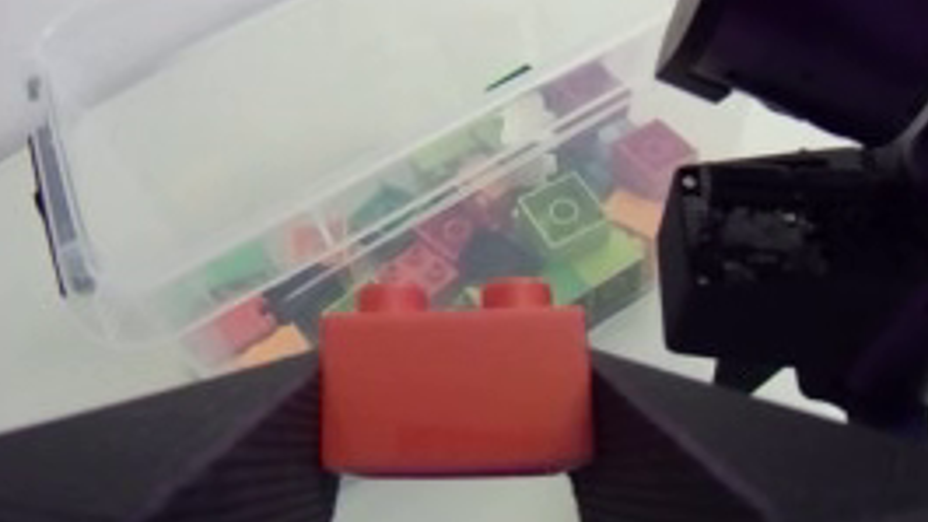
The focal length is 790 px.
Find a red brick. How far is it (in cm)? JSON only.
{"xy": [456, 387], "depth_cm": 9.4}
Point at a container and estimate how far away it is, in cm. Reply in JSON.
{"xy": [169, 141], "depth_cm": 35.7}
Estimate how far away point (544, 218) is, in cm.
28.2
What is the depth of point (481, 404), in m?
0.093
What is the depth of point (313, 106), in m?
0.392
